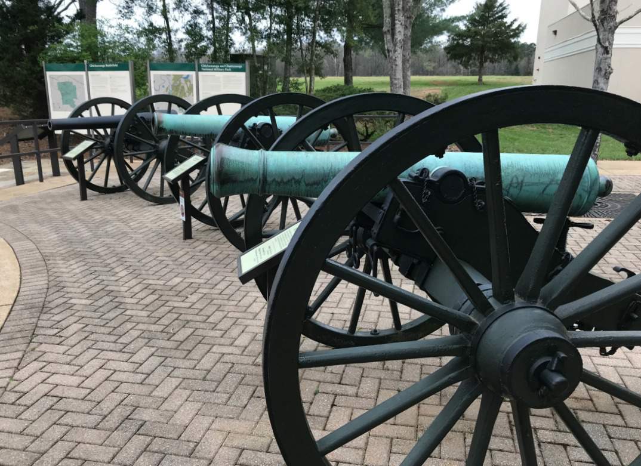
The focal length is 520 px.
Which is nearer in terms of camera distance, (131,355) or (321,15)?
(131,355)

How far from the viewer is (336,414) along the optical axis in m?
2.79

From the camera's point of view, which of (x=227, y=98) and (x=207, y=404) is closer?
(x=207, y=404)

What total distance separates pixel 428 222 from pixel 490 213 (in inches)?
8.1

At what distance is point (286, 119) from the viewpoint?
6.45 metres

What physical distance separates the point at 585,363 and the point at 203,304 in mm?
2871

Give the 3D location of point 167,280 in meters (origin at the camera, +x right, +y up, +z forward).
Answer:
(-1.45, -0.45, 4.93)

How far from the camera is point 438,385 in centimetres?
168

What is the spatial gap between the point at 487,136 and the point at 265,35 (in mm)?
21086

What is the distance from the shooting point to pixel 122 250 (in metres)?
5.94

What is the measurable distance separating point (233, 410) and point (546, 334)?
1832 millimetres

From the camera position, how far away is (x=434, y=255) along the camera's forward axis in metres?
2.21

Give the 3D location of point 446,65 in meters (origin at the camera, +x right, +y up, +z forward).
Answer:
(11.95, 15.82, 49.25)

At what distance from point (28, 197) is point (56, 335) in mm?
6293

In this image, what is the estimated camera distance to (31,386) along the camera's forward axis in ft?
10.1

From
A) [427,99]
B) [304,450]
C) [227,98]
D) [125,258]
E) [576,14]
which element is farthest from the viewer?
[576,14]

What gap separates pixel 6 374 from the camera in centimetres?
323

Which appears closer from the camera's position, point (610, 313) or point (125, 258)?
point (610, 313)

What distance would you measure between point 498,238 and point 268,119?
4812mm

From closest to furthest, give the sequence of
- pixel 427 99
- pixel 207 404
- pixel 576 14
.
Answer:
1. pixel 207 404
2. pixel 427 99
3. pixel 576 14

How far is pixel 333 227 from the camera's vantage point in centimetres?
148

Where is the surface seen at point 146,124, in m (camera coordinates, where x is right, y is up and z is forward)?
(-2.76, 1.72, 8.24)

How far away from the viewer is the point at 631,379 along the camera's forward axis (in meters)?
3.09
